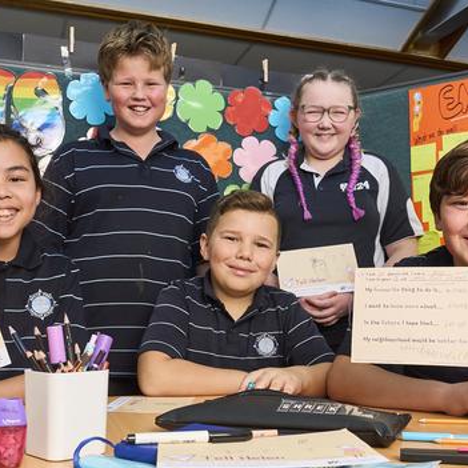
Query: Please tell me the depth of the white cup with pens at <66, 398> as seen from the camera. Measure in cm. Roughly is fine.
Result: That's 114 cm.
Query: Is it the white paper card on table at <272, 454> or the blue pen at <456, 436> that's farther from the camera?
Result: The blue pen is further away.
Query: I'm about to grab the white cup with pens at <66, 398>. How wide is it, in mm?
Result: About 98 mm across.
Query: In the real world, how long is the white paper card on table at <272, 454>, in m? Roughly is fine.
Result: Probably 0.23 m.
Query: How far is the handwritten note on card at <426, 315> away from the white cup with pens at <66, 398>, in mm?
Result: Just about 498 mm.
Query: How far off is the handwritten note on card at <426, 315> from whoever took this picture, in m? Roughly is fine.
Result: 1.33 m or so.
